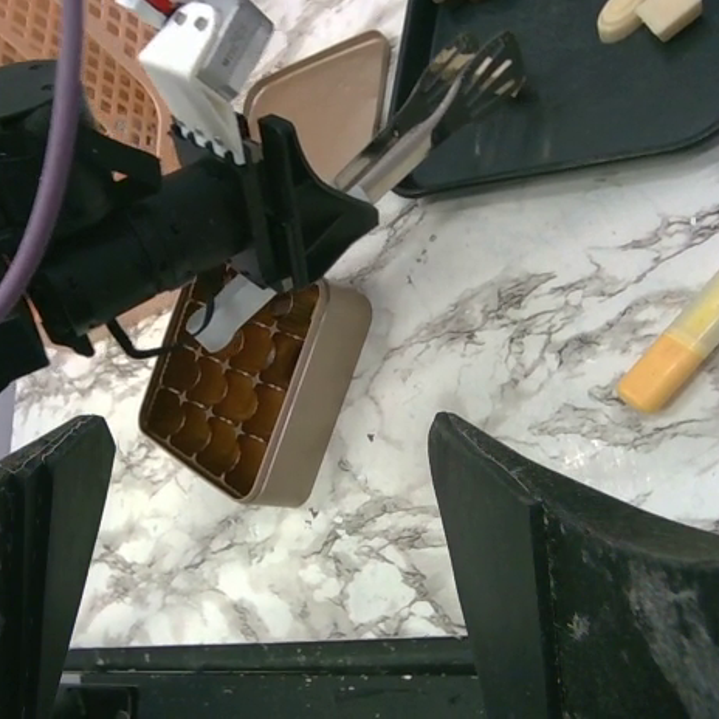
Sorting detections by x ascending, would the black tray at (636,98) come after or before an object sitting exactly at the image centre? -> After.
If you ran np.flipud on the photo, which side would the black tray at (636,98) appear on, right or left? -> Right.
